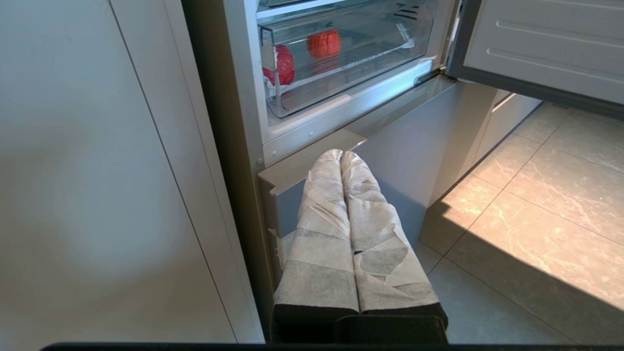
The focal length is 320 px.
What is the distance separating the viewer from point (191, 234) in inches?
18.54

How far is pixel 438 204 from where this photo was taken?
154.4 centimetres

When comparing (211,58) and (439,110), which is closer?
(211,58)

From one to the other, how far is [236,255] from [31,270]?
0.29m

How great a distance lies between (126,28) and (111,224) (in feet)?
0.73

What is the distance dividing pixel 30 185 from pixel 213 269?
0.31m

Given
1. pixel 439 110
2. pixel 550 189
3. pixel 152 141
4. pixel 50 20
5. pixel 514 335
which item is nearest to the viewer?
pixel 50 20

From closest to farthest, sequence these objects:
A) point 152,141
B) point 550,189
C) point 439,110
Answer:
point 152,141, point 439,110, point 550,189

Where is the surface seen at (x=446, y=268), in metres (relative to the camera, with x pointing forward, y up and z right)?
(1.288, -0.355, 0.544)

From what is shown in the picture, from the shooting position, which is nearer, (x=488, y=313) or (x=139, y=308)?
(x=139, y=308)

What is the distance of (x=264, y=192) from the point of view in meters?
0.48

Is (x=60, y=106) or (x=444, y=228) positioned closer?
(x=60, y=106)

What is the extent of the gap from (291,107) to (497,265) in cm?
119.8

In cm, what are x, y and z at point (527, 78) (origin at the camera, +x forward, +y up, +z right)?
(63.7, 20.8, 43.4)

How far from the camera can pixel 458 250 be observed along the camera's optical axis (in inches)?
52.96

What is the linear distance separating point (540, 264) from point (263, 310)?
1171mm

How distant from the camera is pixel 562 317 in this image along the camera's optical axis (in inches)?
44.43

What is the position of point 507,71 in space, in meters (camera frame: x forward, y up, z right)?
(0.653, 0.226, 0.404)

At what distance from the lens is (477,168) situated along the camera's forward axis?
1.72 metres

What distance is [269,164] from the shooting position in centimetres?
50.4

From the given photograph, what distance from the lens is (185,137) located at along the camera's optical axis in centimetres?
38.9

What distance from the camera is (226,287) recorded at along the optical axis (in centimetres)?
60.4

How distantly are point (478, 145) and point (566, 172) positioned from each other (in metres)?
0.74
